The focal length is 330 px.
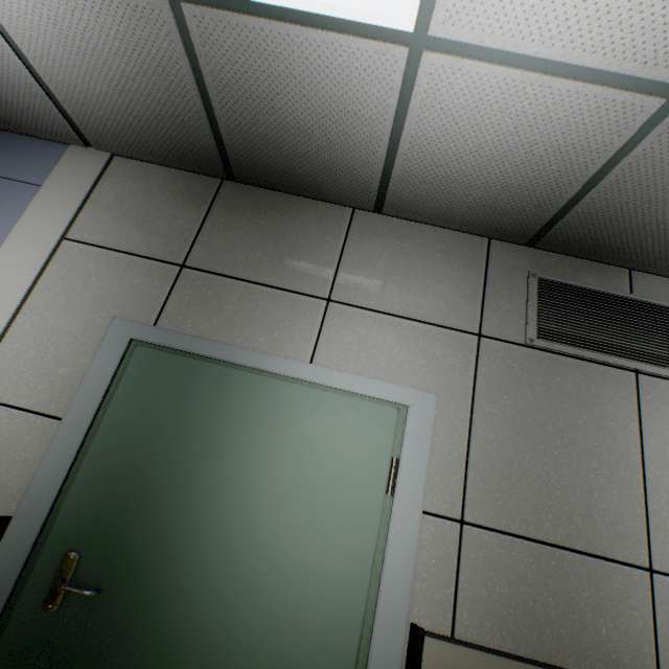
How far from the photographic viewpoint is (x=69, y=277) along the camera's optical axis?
1.99 meters

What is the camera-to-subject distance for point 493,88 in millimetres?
1378

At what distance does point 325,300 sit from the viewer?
2.01 meters

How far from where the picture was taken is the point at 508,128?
1511 mm

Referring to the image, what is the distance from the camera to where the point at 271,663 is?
56.0 inches

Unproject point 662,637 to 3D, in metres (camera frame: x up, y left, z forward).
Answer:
(-1.37, -1.49, 1.52)

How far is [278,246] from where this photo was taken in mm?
2123

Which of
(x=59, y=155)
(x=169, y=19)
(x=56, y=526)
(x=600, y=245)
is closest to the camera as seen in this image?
(x=169, y=19)

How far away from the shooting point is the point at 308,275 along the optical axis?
2.06m

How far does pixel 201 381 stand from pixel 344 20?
68.1 inches

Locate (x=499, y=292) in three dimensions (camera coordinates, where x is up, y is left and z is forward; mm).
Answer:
(263, -1022, 2076)

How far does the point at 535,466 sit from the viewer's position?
5.72 feet

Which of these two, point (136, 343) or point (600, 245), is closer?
point (136, 343)

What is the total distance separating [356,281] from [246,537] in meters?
1.48

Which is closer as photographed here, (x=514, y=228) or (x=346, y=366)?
(x=346, y=366)

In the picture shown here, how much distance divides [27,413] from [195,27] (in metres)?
2.01

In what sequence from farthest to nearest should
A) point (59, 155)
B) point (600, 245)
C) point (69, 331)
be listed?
point (59, 155) > point (600, 245) > point (69, 331)

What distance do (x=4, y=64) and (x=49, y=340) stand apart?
1.52 metres

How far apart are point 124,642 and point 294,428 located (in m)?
1.12

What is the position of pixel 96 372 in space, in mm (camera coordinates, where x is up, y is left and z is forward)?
(-204, 1273, 1790)

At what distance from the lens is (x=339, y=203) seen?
2211 mm

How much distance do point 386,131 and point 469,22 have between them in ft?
1.73

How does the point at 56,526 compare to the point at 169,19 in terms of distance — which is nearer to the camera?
the point at 169,19
